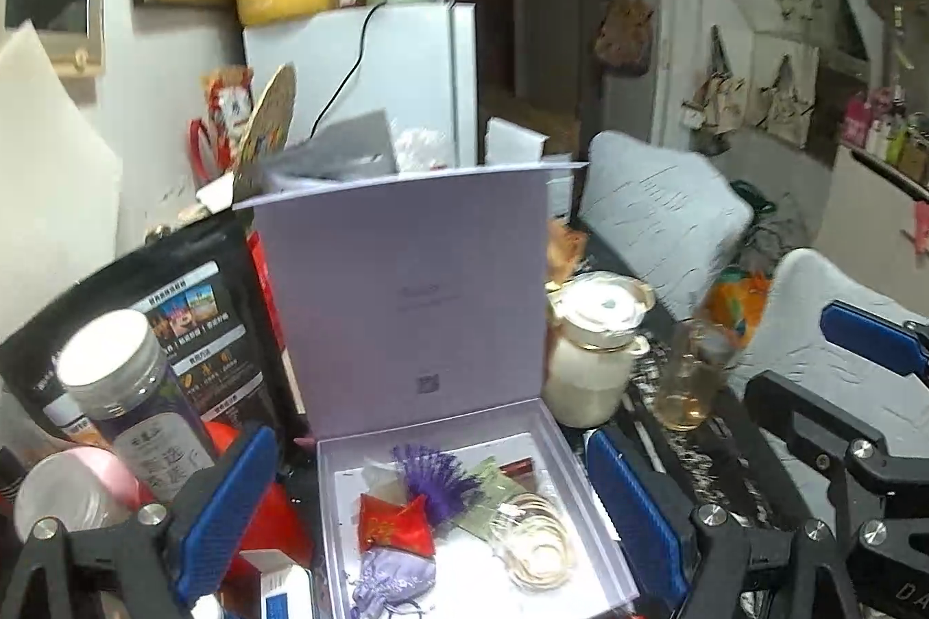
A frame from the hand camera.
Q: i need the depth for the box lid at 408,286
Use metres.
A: 0.318 m
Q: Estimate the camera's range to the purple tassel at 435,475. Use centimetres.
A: 34.9 cm
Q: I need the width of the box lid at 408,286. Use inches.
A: 8.4 in
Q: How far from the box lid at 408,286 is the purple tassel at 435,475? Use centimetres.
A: 16.6 cm
